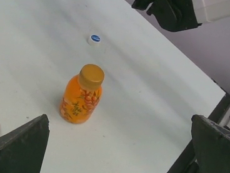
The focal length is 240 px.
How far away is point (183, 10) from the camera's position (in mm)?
385

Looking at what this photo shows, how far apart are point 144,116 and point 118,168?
14.2 cm

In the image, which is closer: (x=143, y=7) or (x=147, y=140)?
(x=143, y=7)

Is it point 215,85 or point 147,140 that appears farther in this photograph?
point 215,85

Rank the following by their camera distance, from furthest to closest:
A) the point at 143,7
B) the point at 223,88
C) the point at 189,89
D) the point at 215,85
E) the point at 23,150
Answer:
the point at 223,88, the point at 215,85, the point at 189,89, the point at 143,7, the point at 23,150

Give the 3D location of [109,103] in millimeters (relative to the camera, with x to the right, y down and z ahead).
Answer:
(-11, 37, 528)

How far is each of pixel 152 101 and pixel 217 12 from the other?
10.65 inches

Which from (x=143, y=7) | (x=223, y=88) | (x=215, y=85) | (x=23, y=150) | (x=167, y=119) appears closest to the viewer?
(x=23, y=150)

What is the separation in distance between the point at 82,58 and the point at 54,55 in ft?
0.211

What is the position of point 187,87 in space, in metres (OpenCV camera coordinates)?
(0.203, 0.005, 0.675)

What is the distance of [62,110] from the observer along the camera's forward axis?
450 millimetres

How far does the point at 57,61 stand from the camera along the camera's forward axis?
1.780 ft

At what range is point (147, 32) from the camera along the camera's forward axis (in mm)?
765

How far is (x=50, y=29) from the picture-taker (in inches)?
23.45

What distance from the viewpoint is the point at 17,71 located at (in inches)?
19.07

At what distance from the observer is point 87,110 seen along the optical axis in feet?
1.408

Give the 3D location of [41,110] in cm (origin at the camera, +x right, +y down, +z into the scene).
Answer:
(-13.6, 4.4, 45.4)

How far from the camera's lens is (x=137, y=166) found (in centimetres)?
46.2

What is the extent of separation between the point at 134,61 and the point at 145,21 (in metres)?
0.214

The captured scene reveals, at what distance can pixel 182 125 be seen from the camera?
57.8 cm

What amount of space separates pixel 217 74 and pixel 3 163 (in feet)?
2.669

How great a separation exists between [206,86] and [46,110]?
47.9 cm

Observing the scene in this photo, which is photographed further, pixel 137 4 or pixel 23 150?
pixel 137 4
